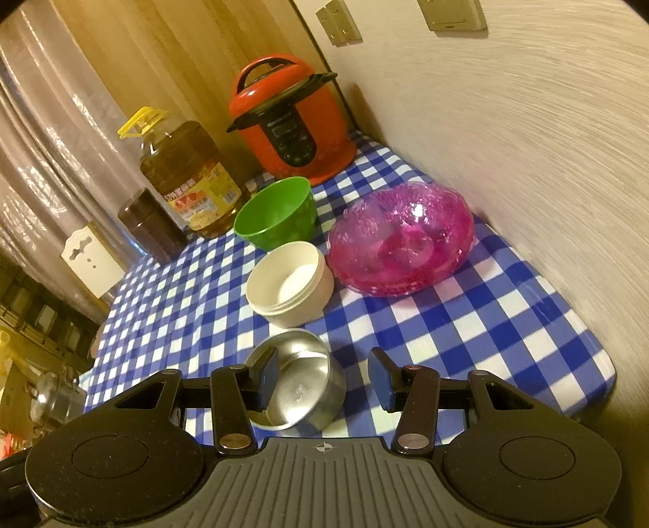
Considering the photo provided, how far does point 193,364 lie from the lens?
43.9 centimetres

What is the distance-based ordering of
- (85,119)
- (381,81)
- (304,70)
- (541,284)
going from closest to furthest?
1. (541,284)
2. (381,81)
3. (304,70)
4. (85,119)

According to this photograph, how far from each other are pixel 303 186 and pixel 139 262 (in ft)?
2.208

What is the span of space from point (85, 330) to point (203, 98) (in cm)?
233.4

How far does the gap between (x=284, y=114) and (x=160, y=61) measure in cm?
40.4

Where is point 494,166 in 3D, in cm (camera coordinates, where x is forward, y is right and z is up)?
(27.7, 18.7, 12.5)

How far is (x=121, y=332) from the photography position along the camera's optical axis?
62.5cm

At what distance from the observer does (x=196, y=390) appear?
8.5cm

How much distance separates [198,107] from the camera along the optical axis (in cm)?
63.2

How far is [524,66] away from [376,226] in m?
0.292

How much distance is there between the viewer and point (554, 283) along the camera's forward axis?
25.8cm

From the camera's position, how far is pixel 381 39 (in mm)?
323

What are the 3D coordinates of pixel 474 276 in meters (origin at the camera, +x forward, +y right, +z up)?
(0.317, 0.173, 0.005)

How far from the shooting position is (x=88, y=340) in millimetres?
1936

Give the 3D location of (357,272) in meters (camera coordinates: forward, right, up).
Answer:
(0.362, 0.040, 0.010)

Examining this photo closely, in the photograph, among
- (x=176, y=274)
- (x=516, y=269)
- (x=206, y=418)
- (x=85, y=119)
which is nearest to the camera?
(x=516, y=269)

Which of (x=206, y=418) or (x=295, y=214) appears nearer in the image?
(x=206, y=418)

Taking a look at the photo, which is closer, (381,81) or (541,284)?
(541,284)

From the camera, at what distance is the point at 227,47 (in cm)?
54.9

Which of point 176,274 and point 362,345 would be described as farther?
point 176,274

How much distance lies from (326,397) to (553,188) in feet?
0.920

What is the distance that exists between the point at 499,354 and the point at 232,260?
19.49 inches

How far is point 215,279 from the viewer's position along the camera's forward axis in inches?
22.45
